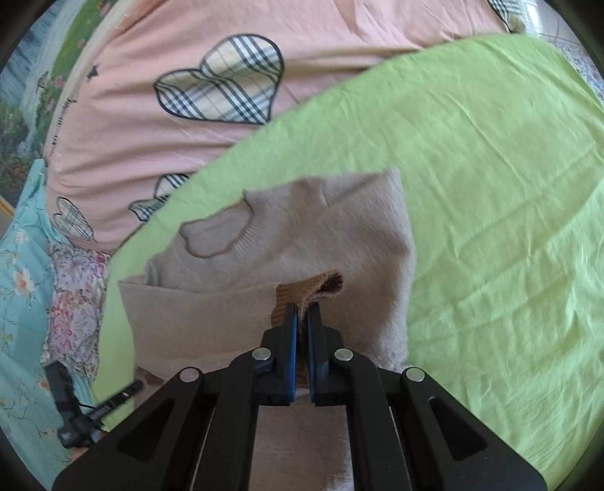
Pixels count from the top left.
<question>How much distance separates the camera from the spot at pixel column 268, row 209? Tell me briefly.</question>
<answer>Around 0.275 metres.</answer>
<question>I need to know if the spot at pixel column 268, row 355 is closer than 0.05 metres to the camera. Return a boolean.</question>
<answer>false</answer>
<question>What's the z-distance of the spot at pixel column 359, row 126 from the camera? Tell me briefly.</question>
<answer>Maybe 0.255 metres.</answer>
